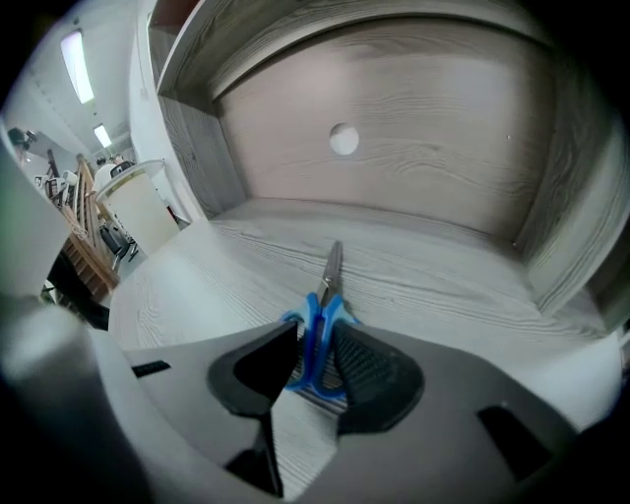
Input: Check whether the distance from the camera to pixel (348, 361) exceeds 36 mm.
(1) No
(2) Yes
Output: 2
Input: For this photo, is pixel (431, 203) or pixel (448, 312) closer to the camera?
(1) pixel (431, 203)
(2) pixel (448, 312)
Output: 2
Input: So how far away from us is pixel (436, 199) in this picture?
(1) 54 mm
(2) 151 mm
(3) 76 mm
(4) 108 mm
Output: 2
